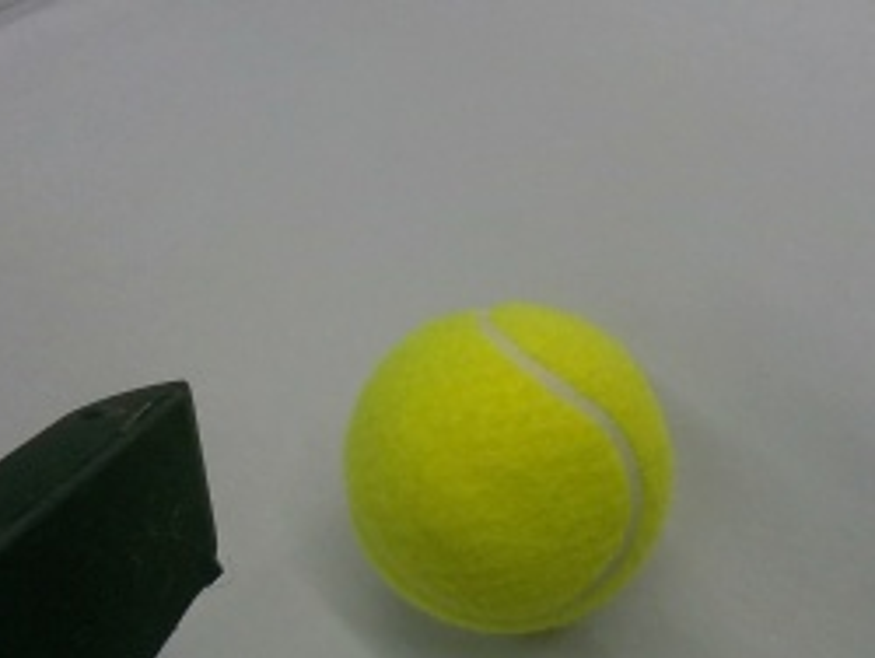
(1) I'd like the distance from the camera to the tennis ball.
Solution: about 12.8 cm
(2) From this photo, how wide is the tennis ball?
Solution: about 6.0 cm
